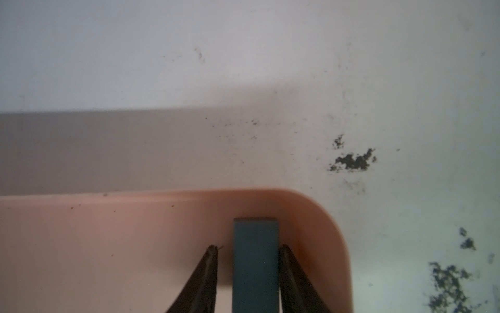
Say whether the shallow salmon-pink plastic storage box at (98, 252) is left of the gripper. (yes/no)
Yes
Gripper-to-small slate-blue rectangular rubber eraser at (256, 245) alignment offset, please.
Right by 0.3 centimetres, then up by 0.8 centimetres
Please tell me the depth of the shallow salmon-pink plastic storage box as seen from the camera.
10.1 centimetres
